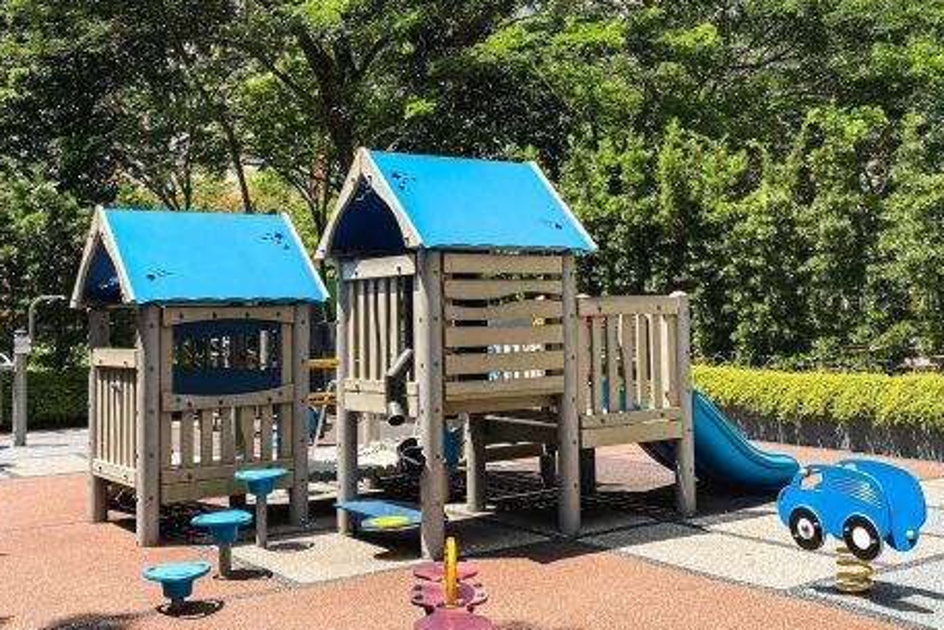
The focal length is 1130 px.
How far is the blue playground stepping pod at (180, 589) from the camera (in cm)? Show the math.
Edge pixels: (142, 572), (209, 572)
Physical size ≈ 37.4 cm
Size in the image = 209 − 142 = 67 px
Distance = focal length × physical size ÷ size in the image = 1130 × 37.4 ÷ 67 = 630.8 cm
